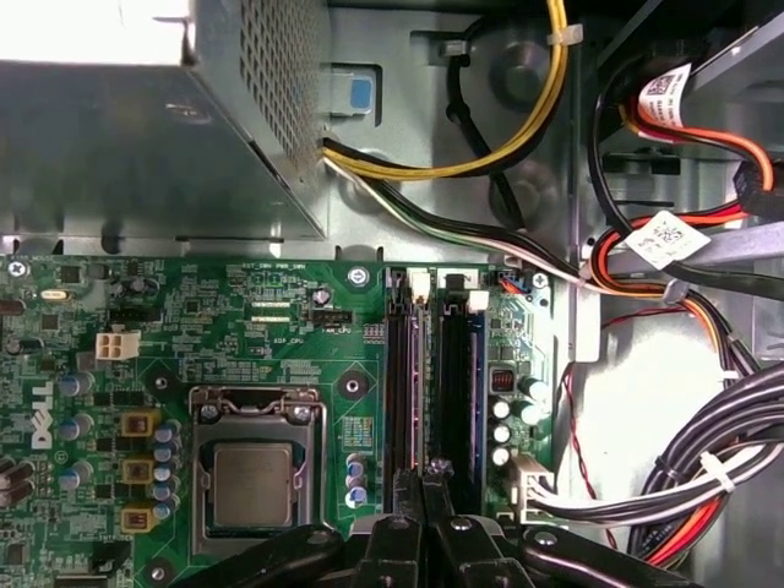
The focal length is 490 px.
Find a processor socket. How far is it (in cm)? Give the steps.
Pixel: (251, 471)
Edges: (252, 442), (252, 528)
Size in the image = 528 - 442 = 86 px
Physical size: about 3.3 cm
Distance = focal length * physical size / size in the image = 490 * 3.3 / 86 = 18.8 cm
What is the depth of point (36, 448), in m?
0.189
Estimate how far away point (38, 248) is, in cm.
19.4
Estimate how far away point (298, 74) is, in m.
0.122
